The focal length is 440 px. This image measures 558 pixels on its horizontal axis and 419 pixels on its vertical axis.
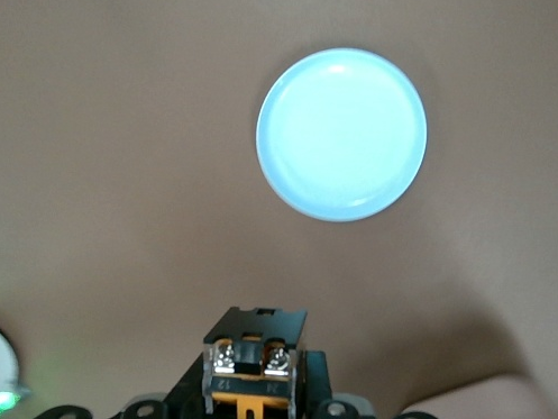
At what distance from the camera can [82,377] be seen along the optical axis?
642 millimetres

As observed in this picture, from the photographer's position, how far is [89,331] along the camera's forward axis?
61.7cm

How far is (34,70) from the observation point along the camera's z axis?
52.7cm

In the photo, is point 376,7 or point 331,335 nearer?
point 376,7

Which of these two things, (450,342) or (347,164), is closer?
(347,164)

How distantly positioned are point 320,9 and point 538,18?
222 mm

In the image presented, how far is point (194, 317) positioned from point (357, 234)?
0.25 meters

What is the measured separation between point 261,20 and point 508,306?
446mm

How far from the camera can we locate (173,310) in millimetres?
589

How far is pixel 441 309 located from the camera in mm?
539

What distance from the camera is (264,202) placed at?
532 mm

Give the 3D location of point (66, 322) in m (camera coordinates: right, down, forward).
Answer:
(-0.303, 0.163, 0.618)

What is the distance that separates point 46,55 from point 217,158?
0.765 ft

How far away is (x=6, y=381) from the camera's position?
24.98 inches

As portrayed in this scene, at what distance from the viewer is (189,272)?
0.57m

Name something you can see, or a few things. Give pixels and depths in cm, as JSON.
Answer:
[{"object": "orange switch", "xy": [252, 391], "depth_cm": 12.9}]

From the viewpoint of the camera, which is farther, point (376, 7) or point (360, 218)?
point (360, 218)

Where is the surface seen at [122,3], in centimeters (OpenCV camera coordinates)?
(-17.4, -22.8, 49.3)
